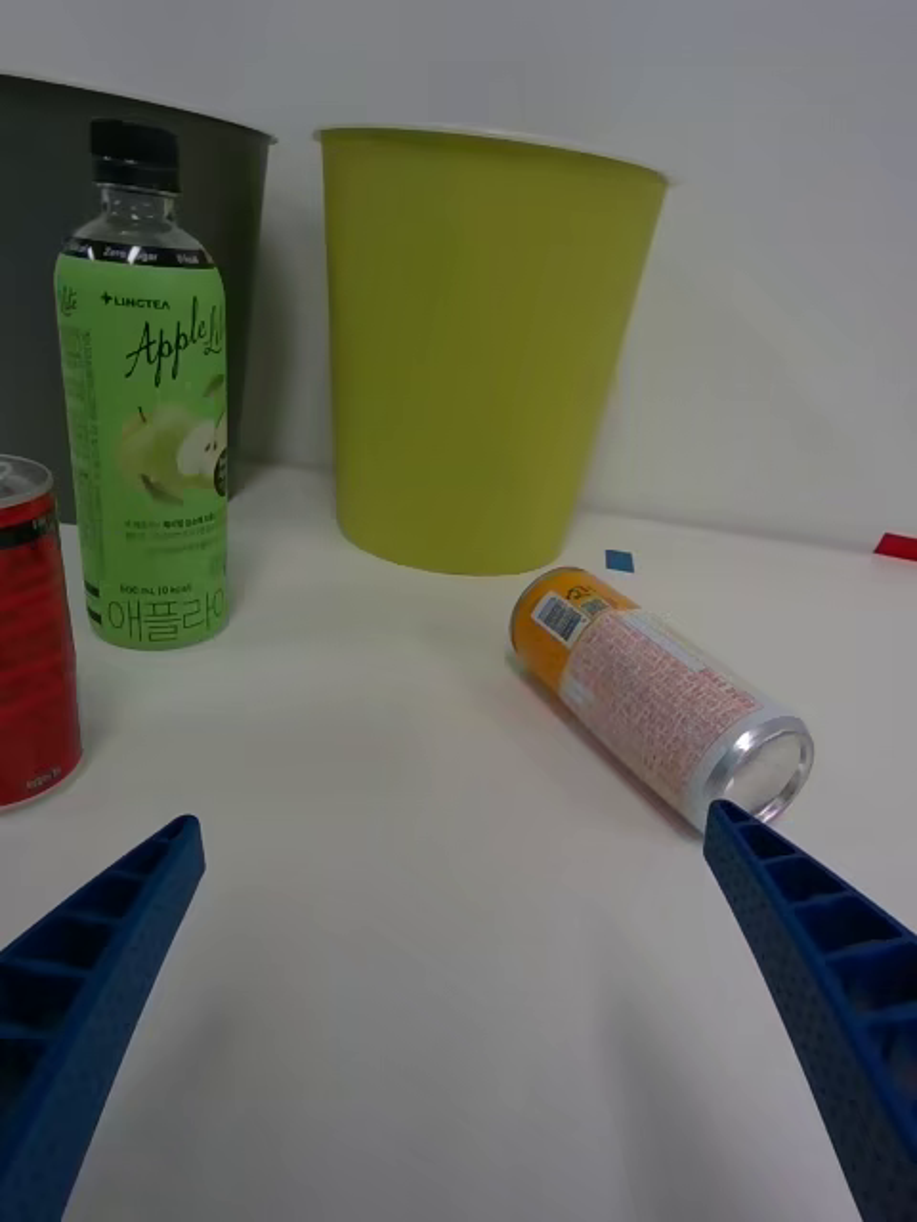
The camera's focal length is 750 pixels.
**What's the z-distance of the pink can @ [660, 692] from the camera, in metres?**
approximately 0.27 metres

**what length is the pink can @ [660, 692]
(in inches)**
approximately 6 inches

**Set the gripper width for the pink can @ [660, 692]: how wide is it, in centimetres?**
approximately 5 centimetres

